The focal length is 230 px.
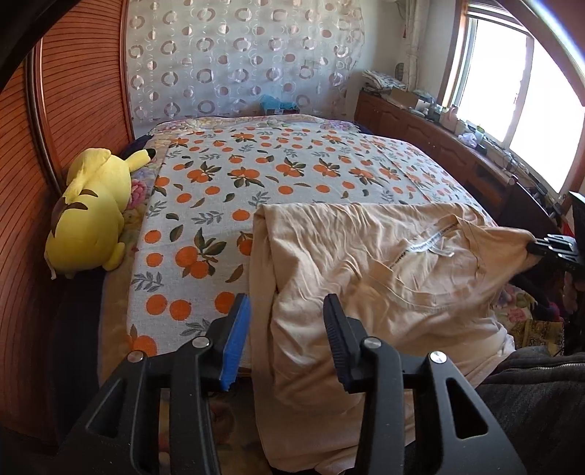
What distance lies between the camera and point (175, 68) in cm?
127.7

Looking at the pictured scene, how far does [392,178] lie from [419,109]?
1.729 meters

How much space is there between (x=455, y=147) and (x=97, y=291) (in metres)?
1.882

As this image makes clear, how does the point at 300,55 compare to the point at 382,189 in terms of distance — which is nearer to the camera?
the point at 382,189

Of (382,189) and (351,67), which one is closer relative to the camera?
(382,189)

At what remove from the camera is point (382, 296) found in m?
0.170

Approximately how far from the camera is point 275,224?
210 mm

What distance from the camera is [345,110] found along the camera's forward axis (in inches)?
77.57

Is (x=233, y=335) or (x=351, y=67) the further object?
(x=351, y=67)

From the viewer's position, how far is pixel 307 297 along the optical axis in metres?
0.168

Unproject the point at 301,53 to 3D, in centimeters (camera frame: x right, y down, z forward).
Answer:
(13.4, -172.2, 147.8)

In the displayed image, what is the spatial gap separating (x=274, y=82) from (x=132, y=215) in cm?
182.7

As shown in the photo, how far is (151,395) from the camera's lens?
55 millimetres

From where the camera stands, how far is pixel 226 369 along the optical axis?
7.0cm

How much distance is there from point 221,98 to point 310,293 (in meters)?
2.078

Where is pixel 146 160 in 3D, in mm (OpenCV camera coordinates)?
(-461, -280, 598)

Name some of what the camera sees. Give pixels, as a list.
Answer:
- yellow plush toy [91, 215]
- wooden headboard [83, 87]

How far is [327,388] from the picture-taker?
0.393 ft
